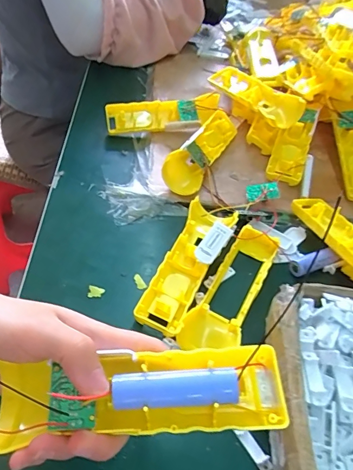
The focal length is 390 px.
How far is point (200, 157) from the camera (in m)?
0.47
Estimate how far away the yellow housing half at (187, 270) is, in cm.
39.4
